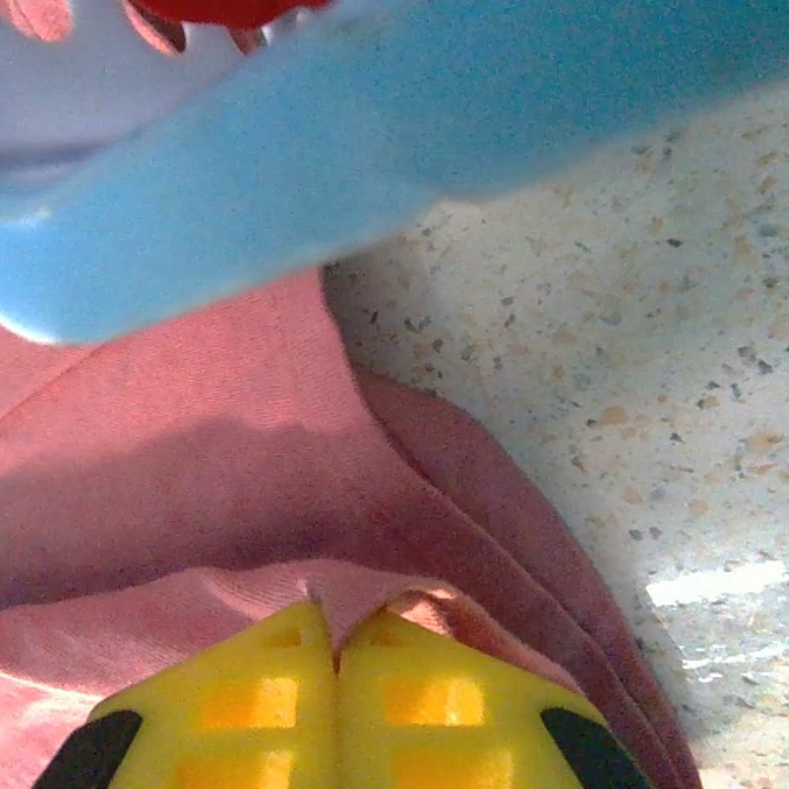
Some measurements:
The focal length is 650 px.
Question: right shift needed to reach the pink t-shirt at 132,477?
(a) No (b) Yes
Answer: (a) No

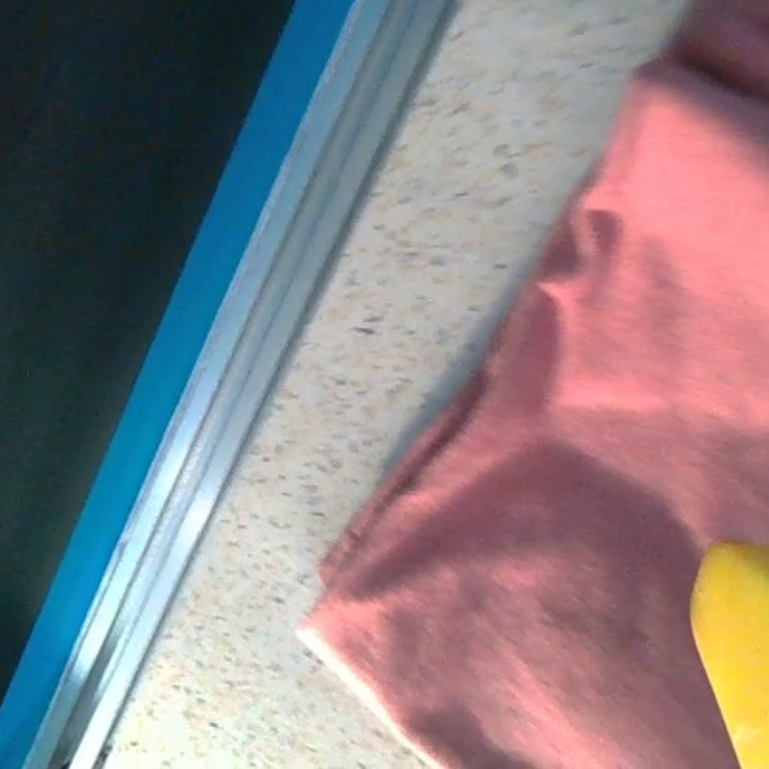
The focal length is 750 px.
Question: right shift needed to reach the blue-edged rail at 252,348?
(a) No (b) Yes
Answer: (a) No

